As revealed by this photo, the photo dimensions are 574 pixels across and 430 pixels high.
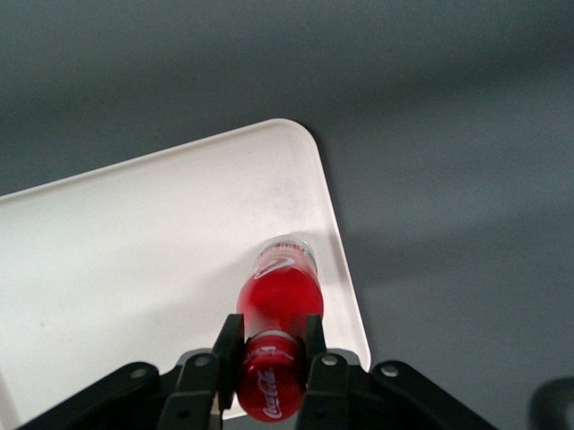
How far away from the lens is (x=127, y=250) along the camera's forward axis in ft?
1.073

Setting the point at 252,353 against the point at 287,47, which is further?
the point at 287,47

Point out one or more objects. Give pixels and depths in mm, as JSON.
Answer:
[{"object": "coke bottle", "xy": [278, 300], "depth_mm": 176}]

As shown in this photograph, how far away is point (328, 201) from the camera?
313 millimetres

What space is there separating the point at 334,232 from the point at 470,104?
0.544 feet

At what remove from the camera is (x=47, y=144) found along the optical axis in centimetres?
31.5

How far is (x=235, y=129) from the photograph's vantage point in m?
0.311

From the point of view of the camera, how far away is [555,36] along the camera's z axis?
0.296m

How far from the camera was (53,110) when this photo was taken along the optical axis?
12.23 inches

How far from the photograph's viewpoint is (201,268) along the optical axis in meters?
0.328

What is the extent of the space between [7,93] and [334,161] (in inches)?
11.88

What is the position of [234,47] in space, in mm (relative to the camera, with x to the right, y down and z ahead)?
(-50, -147, 301)

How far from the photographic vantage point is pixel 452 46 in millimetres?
298

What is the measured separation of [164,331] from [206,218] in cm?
12.3

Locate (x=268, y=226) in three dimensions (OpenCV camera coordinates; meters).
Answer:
(-0.021, 0.010, 0.321)

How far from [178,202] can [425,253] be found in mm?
235

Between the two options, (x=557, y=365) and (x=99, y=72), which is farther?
(x=557, y=365)

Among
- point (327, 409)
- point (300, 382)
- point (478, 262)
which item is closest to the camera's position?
point (327, 409)
